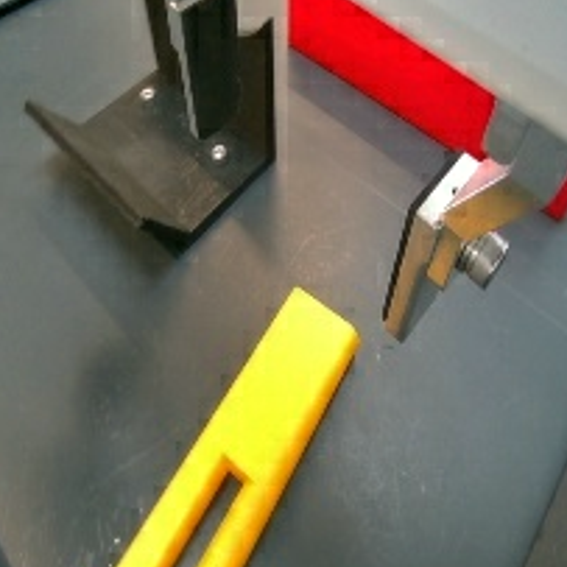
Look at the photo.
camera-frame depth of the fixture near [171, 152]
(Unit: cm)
Approximately 29.1 cm
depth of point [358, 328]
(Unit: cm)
Approximately 23.5 cm
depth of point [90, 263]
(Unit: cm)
Approximately 25.7 cm
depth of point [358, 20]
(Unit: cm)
Approximately 30.4 cm
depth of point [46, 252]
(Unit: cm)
Approximately 26.1 cm
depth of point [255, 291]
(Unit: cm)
Approximately 24.6 cm
